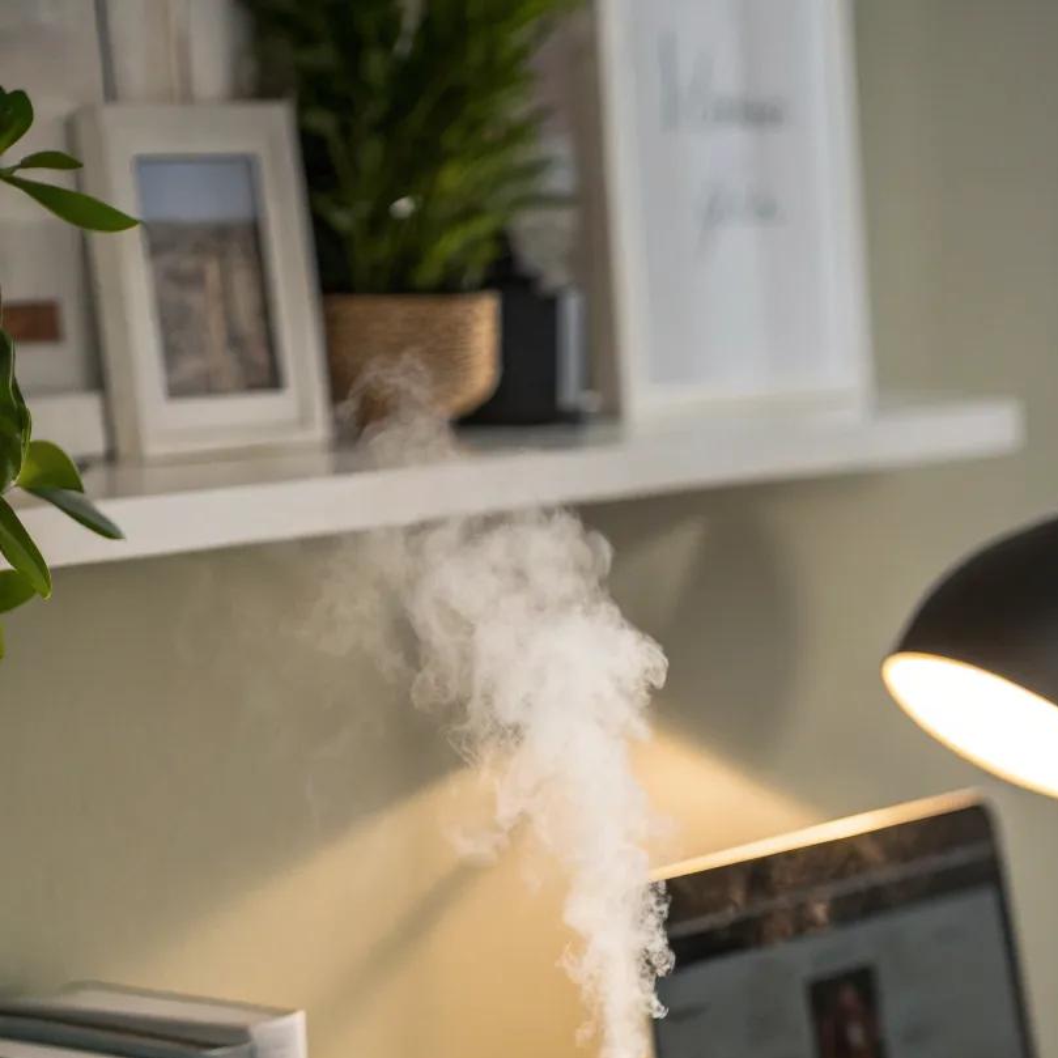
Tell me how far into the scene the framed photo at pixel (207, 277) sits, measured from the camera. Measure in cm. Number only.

186.7

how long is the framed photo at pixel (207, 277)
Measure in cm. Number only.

15.6

